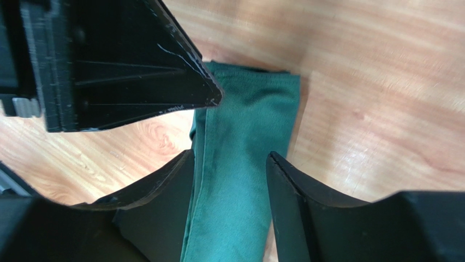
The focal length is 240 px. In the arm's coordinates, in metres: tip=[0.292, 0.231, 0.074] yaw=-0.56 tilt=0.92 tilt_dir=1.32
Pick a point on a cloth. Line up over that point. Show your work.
Cloth: at (241, 130)
Spot straight below the gripper: (251, 149)
Offset right in the picture ≈ -0.008 m
Offset up in the picture ≈ 0.016 m
Picture right, in the arm's axes = (cos(yaw), sin(yaw)) = (cos(-0.56), sin(-0.56)) = (0.847, -0.531)
Picture up, in the arm's axes = (-sin(yaw), cos(yaw)) = (0.531, 0.847)
Move = offset right × picture right + offset up × picture up = -0.008 × (0.847, -0.531) + 0.016 × (0.531, 0.847) = (0.002, 0.018) m
Target = tip + move = (0.292, 0.231) + (0.002, 0.018) = (0.294, 0.249) m
Length of the move = √(0.002² + 0.018²) = 0.018 m
Lined up before the move (within 0.02 m)? 0.018 < 0.02, so yes
